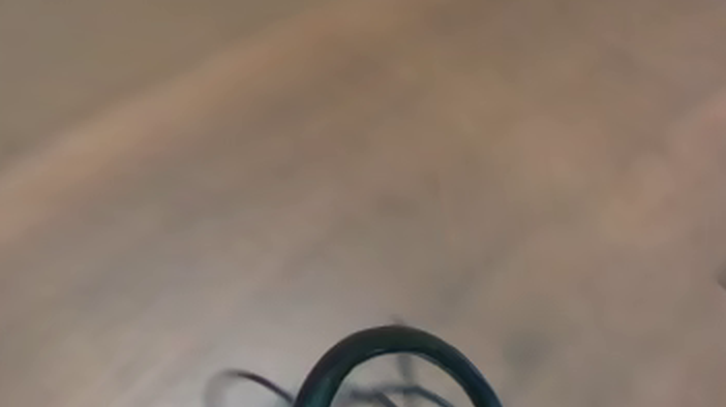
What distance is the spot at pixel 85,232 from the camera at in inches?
~22.3 inches
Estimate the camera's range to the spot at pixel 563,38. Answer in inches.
~30.1 inches
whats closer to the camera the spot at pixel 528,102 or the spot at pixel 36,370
the spot at pixel 36,370
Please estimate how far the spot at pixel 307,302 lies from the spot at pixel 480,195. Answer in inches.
~7.6 inches
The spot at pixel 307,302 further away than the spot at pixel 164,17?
nope
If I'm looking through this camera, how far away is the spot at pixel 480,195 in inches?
~24.6 inches
